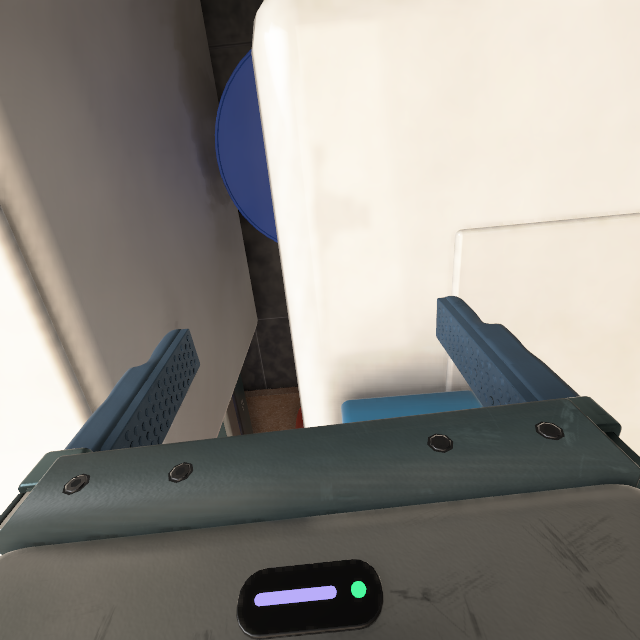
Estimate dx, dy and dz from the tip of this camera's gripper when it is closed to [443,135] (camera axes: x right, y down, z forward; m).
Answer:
(0.093, -0.141, 0.099)

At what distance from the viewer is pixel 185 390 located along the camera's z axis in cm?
14.9

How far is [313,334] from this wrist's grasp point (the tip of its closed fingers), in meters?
0.169

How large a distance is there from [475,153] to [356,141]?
90 mm

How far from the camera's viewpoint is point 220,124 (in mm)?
751

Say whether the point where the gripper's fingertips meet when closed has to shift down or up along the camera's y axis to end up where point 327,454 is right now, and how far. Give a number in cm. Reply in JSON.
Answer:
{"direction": "down", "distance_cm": 2.0}

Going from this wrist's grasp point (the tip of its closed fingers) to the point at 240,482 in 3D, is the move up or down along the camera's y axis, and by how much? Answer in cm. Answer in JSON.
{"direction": "down", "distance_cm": 2.4}

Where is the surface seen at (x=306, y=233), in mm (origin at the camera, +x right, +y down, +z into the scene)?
(-11, -71, 293)

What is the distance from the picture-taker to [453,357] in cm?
14.5

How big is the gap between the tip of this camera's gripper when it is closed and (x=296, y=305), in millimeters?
168

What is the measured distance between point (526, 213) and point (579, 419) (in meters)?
0.267

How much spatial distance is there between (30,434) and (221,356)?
441 mm

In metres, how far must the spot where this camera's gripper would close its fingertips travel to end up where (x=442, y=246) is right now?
0.181

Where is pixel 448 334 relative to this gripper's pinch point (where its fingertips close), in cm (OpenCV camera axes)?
(5.5, 0.0, -1.7)

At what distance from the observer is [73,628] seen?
4.7 cm

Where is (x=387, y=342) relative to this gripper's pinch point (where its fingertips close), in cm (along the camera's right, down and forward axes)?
(6.5, 1.5, 16.9)

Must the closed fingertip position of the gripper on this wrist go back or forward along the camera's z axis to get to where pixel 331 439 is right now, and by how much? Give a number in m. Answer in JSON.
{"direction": "back", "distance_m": 0.091}

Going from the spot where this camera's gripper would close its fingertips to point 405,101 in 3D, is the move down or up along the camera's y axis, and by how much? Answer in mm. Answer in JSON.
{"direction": "up", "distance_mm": 161}

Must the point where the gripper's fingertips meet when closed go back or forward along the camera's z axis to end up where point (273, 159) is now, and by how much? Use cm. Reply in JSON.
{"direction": "forward", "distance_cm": 11.9}

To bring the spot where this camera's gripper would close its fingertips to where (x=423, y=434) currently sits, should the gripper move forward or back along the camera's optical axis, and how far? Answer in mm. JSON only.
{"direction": "back", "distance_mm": 93}
